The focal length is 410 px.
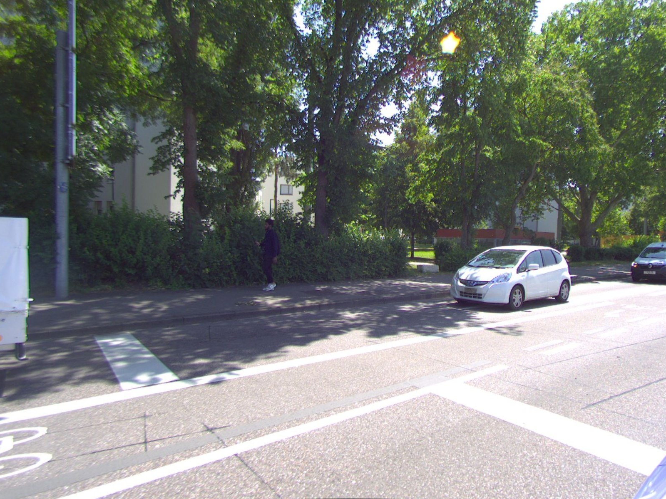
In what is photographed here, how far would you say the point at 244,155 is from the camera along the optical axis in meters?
28.2

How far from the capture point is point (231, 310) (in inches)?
330

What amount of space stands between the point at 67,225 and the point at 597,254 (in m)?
33.9

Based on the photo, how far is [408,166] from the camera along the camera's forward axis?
29.7 metres

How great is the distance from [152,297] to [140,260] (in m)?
1.56

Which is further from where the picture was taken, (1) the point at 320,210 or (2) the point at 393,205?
(2) the point at 393,205

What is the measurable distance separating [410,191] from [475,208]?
3601 mm

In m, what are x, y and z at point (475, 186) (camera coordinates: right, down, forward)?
(6.67, -2.86, 19.03)

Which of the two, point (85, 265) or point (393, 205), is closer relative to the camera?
point (85, 265)

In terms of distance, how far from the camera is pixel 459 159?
19.8m

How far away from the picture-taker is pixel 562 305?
1029 cm

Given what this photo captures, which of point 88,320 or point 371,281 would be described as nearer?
point 88,320

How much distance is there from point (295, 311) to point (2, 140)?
7267 millimetres

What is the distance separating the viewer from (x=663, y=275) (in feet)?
56.0

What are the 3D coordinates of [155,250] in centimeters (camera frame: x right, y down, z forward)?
(-441, 1, 1051)

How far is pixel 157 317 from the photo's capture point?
7572mm

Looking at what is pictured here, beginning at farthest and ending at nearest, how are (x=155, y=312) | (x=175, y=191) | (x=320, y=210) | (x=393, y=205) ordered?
(x=393, y=205)
(x=320, y=210)
(x=175, y=191)
(x=155, y=312)

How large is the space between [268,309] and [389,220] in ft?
80.9

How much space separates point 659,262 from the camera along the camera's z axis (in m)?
17.1

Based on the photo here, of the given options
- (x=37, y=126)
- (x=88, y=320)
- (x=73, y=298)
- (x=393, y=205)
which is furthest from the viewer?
(x=393, y=205)

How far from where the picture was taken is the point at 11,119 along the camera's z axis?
9.38 meters

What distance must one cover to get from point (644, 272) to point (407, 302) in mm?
13875

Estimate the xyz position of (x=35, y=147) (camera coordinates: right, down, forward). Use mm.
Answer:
(-7955, -2641, 11415)
